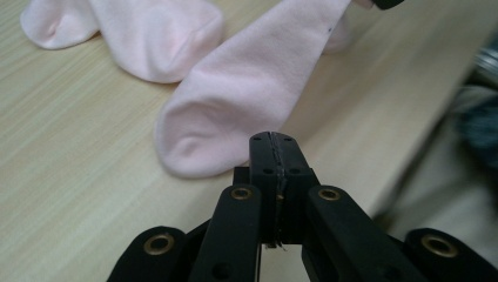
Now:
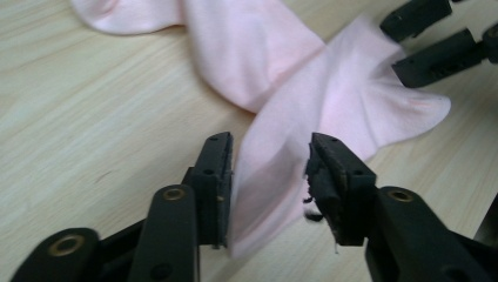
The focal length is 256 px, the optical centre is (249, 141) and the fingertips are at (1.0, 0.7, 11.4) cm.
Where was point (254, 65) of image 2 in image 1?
[153, 45]
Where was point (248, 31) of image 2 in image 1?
[149, 21]
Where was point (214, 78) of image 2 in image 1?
[121, 61]
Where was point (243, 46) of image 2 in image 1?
[146, 33]
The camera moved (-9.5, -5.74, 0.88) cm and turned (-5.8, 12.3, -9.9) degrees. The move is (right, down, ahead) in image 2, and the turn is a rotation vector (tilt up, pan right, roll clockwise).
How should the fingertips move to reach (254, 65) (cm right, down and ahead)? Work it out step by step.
Same point in image 1: (153, 45)
Lens distortion: small
With the camera's turn undone = (153, 45) rotated by (5.8, -12.3, 9.9) degrees = (101, -22)
Parallax in x = 101 − 254 = -153 px
Pixels from centre = 101 − 249 = -148 px
Depth = (focal length × move right − pixels from centre × move ahead) / parallax = (256 × (-9.5) − (-148) × 0.88) / (-153) = (-2432 − (-130.24)) / (-153) = -2301.76 / (-153) = 15.0 cm
Right of the camera = (x − centre x) × depth / focal length = (254 − 249) × 15.0 / 256 = 0.3 cm
Down from the camera = (y − centre y) × depth / focal length = (65 − 141) × 15.0 / 256 = -4.5 cm
Offset = (right, down, depth) − fingertips = (0.3, -4.5, 15.0) − (1.0, 0.7, 11.4) = (-0.7, -5.2, 3.6) cm
Would the fingertips close on that exact spot? no
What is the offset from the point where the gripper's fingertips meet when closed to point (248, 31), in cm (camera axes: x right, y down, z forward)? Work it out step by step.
Same point in image 1: (149, 21)
Lens distortion: small
With the camera's turn undone = (149, 21) rotated by (5.8, -12.3, 9.9) degrees = (100, -52)
Parallax in x = 100 − 248 = -148 px
Pixels from centre = 100 − 249 = -149 px
Depth = (focal length × move right − pixels from centre × move ahead) / parallax = (256 × (-9.5) − (-149) × 0.88) / (-148) = (-2432 − (-131.12)) / (-148) = -2300.88 / (-148) = 15.5 cm
Right of the camera = (x − centre x) × depth / focal length = (248 − 249) × 15.5 / 256 = -0.1 cm
Down from the camera = (y − centre y) × depth / focal length = (31 − 141) × 15.5 / 256 = -6.7 cm
Offset = (right, down, depth) − fingertips = (-0.1, -6.7, 15.5) − (1.0, 0.7, 11.4) = (-1.1, -7.4, 4.1) cm
Would the fingertips close on that exact spot? no
